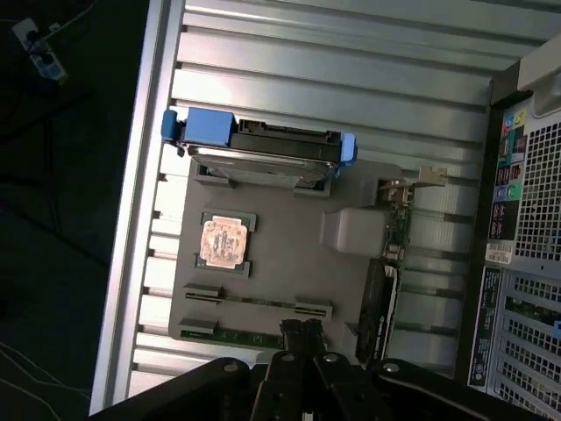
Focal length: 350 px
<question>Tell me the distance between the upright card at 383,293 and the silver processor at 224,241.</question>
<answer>About 0.153 m.</answer>
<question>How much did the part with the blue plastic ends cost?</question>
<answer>I can't tell its price from a photo.</answer>
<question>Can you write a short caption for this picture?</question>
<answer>A robot gripper hovers over computer parts held in a dark grey fixture on a ribbed metal surface.</answer>
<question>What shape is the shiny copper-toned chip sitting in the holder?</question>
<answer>It is roughly square.</answer>
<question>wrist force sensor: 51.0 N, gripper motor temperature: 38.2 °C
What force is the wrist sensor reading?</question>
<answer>The wrist force sensor reads 51.0 N.</answer>
